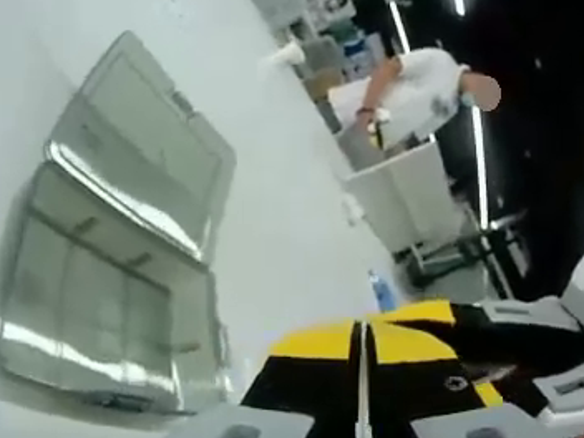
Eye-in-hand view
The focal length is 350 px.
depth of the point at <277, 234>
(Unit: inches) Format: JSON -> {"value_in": 22.1}
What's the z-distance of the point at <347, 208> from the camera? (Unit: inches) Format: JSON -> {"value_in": 45.2}
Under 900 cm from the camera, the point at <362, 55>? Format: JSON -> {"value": true}
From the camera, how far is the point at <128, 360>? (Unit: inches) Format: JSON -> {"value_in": 8.5}
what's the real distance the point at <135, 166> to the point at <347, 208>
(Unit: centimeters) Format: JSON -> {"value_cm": 95.6}
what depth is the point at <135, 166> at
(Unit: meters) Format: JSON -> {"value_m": 0.239}
